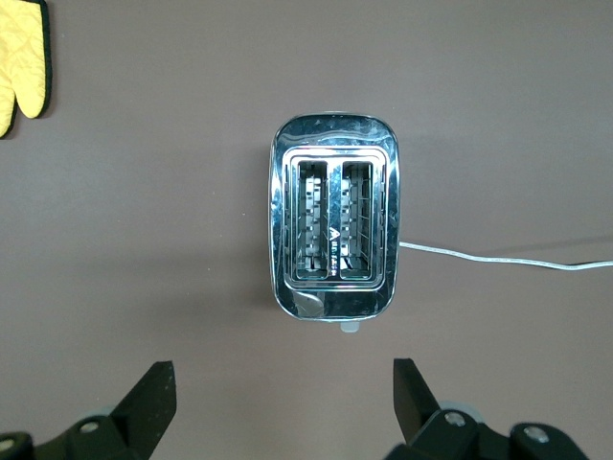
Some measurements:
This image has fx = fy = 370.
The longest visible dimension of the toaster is 24.7 cm.
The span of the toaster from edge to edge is 15.5 cm.
